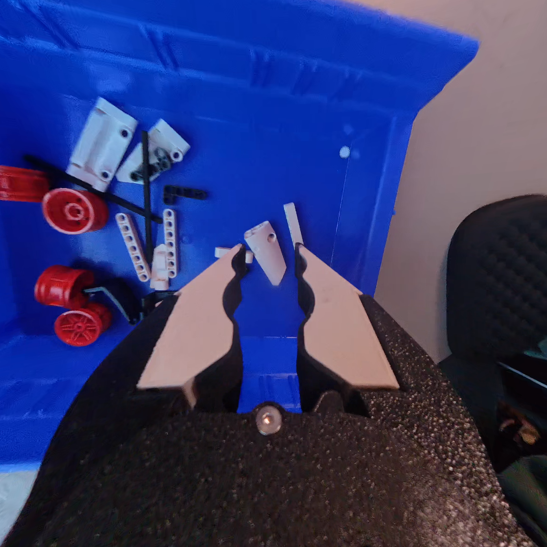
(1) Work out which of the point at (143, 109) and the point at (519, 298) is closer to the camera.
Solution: the point at (143, 109)
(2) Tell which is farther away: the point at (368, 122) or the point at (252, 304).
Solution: the point at (252, 304)
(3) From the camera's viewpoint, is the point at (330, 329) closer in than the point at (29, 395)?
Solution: yes
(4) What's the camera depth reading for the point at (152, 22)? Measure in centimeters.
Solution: 9.7 cm
